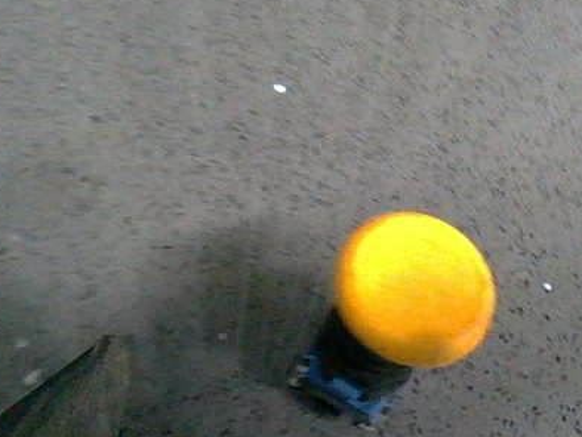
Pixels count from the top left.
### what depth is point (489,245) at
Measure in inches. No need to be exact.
About 9 inches.

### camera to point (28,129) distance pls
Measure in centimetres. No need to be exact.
About 24 centimetres.

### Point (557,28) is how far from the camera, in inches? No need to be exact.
About 13 inches.

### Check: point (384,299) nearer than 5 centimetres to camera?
No.

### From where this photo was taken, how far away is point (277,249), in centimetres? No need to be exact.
About 22 centimetres.

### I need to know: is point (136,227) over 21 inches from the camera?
No.

